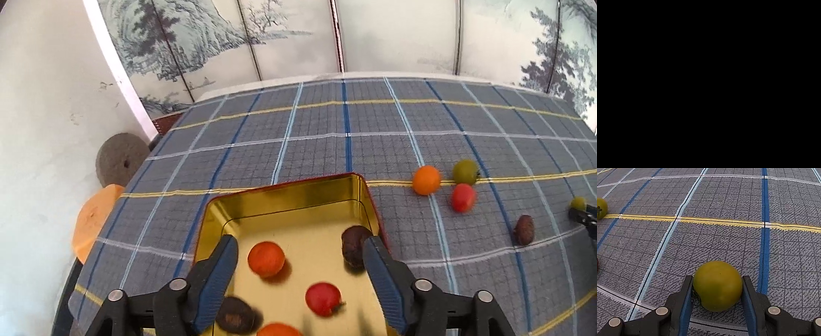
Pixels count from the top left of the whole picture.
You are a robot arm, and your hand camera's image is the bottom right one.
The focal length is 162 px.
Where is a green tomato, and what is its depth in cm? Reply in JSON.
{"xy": [718, 285], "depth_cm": 10.1}
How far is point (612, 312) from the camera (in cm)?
12.1
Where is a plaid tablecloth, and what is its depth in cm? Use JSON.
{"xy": [770, 192], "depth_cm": 21.1}
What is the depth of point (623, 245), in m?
0.177
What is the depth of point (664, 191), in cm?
24.4
